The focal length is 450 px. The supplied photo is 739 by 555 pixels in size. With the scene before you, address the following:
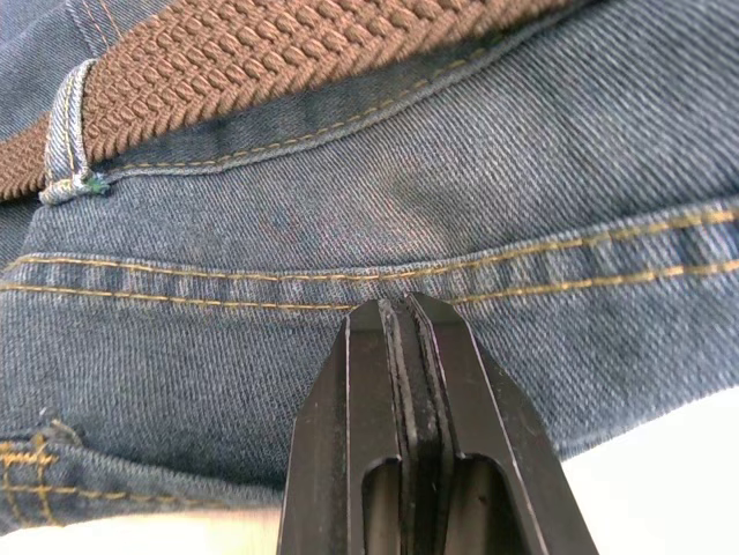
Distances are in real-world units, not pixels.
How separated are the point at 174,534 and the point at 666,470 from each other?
0.350 feet

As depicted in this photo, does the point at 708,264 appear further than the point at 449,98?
No

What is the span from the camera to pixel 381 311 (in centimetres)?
8.2

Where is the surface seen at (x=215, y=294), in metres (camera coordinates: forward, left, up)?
(0.104, 0.036, -0.005)

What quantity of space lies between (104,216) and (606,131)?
0.388 ft

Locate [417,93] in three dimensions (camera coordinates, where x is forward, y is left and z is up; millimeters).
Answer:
(96, -10, 38)

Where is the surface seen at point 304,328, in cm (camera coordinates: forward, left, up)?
(9.9, 1.5, -1.3)

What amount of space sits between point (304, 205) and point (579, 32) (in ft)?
0.212

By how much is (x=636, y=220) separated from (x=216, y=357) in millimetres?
88

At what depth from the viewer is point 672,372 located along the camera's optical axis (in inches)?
2.88

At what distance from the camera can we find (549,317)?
0.081 meters

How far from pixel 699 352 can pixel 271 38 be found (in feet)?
0.332

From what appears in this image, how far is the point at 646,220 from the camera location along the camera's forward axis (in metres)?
0.074

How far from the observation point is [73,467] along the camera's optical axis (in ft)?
0.321

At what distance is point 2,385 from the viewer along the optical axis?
4.14 inches

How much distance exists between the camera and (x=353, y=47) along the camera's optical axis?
0.090 metres

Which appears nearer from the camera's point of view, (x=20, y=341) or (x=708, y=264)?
(x=708, y=264)

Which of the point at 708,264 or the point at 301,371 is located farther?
the point at 301,371

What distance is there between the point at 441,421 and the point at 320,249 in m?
0.053

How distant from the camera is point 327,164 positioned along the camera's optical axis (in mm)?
106

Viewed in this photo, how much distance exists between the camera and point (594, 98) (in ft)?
0.260
